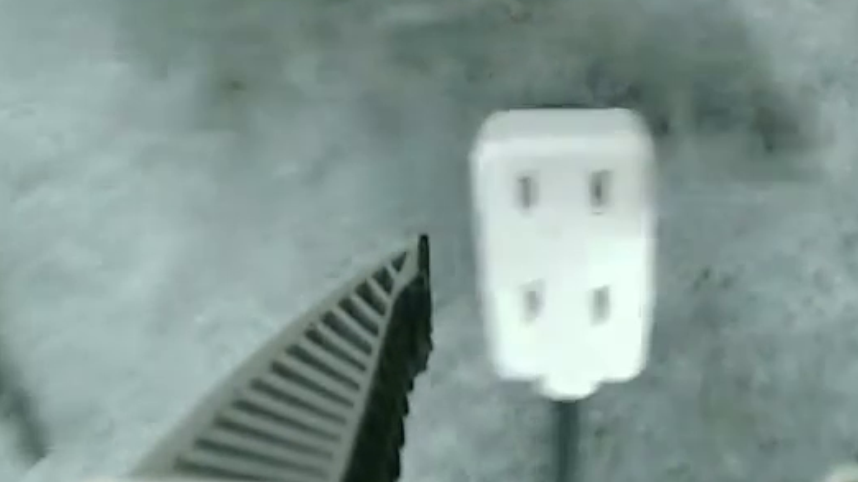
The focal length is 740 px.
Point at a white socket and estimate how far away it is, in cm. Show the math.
Pixel: (564, 241)
Endpoints: (563, 109), (563, 398)
Apparent size = 398 − 109 = 289 px
Real size ≈ 5.5 cm
Depth = focal length × real size ÷ apparent size = 740 × 5.5 ÷ 289 = 14.1 cm
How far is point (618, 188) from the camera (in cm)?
12.6
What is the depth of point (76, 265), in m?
0.164
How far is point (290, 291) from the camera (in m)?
0.162
